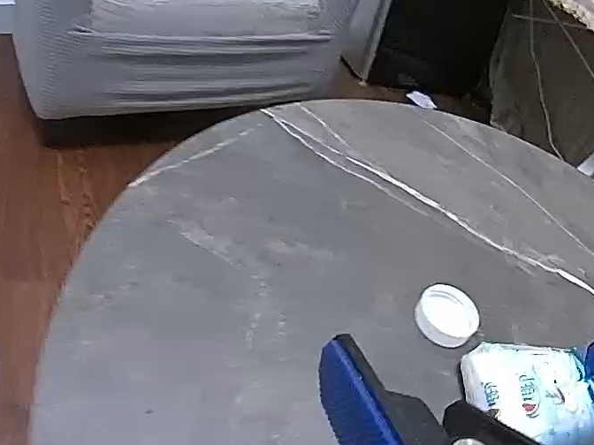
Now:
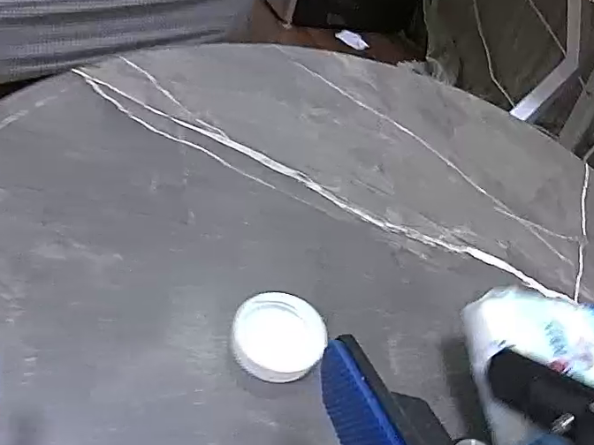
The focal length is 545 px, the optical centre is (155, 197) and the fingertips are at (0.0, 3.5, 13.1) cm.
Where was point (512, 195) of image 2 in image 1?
[586, 235]
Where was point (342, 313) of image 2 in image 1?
[482, 306]
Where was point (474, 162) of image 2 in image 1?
[558, 208]
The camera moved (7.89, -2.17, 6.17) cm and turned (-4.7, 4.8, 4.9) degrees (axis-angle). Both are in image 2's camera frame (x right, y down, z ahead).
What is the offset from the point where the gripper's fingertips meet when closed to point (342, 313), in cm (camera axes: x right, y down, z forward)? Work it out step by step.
Same point in image 1: (482, 306)
Lens distortion: too large to triangulate
Depth: about 19.2 cm
Right of the camera: about 7.0 cm
Down from the camera: about 4.4 cm
From the fingertips = (right, down, depth) - fingertips = (7.0, 4.4, 19.2) - (0.0, 3.5, 13.1) = (7.0, 0.9, 6.1) cm
Between the fingers? no
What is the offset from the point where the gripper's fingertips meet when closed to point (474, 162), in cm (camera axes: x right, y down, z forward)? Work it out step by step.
Same point in image 1: (558, 208)
Lens distortion: large, but it has little effect on this depth
Corrected for the turn = (558, 208) rotated by (4.7, -4.8, -4.9) degrees = (490, 133)
Shift in y = 133 - 162 = -29 px
Pixels from centre = 133 - 197 = -64 px
Depth = (focal length * move down - pixels from centre * move ahead) / shift = (545 * (-2.17) - (-64) * 6.17) / (-29) = (-1182.65 - (-394.88)) / (-29) = -787.77 / (-29) = 27.2 cm
Right of the camera: about 18.2 cm
Down from the camera: about -2.0 cm
From the fingertips = (right, down, depth) - fingertips = (18.2, -2.0, 27.2) - (0.0, 3.5, 13.1) = (18.2, -5.5, 14.1) cm
Between the fingers? no
